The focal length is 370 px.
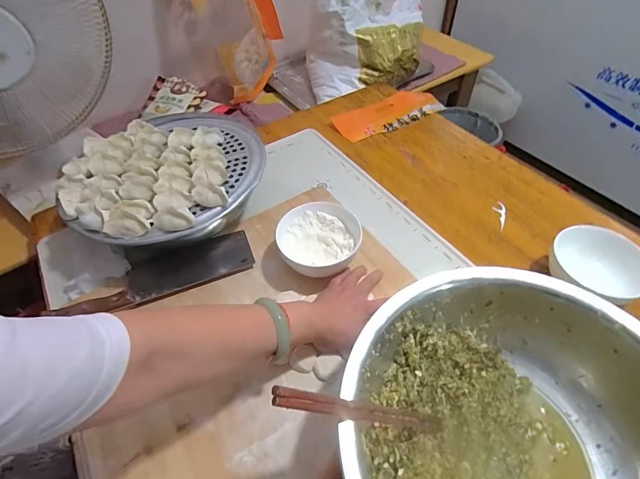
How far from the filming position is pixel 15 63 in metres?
0.593

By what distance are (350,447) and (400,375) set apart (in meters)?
0.129

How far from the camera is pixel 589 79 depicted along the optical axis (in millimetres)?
1206

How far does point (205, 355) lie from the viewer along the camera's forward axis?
0.339 m

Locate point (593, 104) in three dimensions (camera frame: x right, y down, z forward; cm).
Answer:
(92.0, -45.5, 123.2)

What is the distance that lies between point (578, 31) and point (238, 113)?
1136 millimetres

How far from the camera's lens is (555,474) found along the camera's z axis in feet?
1.303

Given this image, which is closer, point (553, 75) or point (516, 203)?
point (516, 203)

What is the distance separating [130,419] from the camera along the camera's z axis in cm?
44.1

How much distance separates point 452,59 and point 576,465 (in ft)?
3.810

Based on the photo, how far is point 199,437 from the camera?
1.417ft

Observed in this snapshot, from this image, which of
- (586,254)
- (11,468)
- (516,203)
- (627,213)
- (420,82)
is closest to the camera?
(11,468)

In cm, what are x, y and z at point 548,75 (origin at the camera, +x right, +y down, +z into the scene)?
(81.9, -58.9, 131.4)

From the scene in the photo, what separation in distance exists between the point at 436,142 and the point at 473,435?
0.612m

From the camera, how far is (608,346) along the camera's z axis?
1.314 ft

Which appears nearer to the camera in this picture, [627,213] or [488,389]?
[488,389]

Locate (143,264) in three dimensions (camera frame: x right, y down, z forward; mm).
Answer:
(-291, 42, 605)

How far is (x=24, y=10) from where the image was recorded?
2.125ft

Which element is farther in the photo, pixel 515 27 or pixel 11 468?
pixel 515 27

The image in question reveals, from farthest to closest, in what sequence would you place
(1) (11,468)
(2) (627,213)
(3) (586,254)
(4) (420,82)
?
(2) (627,213)
(4) (420,82)
(3) (586,254)
(1) (11,468)

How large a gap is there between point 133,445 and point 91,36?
734 millimetres

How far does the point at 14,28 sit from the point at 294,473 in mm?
755

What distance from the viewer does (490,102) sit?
53.45 inches
